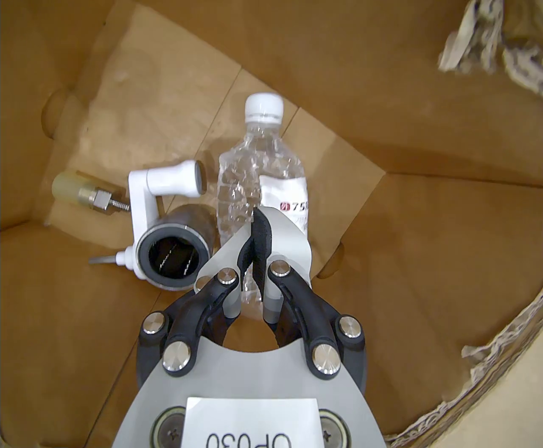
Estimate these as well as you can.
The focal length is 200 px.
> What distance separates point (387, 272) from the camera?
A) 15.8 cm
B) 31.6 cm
A
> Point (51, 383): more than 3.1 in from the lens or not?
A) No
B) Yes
B
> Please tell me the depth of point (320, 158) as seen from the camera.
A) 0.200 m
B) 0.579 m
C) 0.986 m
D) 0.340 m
A
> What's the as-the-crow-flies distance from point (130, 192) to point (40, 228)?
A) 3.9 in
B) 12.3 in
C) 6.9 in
A
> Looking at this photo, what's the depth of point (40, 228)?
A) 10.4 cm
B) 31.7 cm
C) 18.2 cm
C
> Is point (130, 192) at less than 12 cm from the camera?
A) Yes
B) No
B
